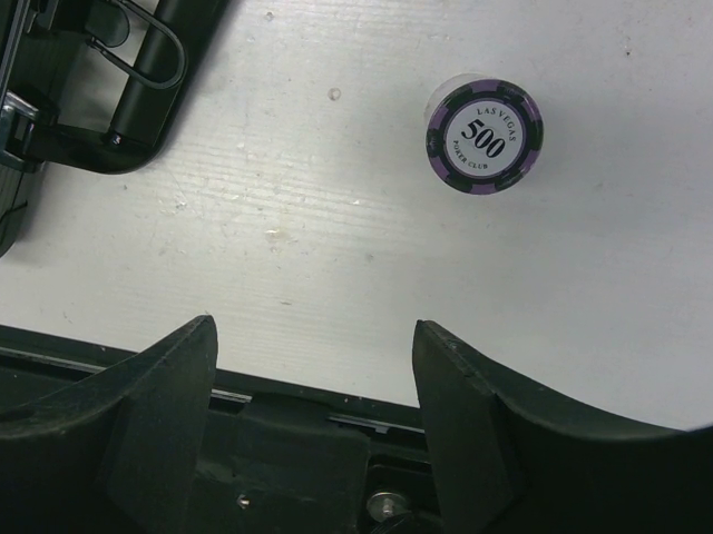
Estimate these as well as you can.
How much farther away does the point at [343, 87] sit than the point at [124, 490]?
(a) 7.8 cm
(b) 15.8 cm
b
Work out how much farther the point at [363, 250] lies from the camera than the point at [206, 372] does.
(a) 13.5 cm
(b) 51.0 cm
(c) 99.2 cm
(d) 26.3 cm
a
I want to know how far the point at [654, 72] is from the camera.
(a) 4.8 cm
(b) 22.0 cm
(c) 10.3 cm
b
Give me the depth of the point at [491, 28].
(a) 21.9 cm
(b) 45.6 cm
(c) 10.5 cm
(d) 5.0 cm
a
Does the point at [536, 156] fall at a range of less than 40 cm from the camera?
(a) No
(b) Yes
b
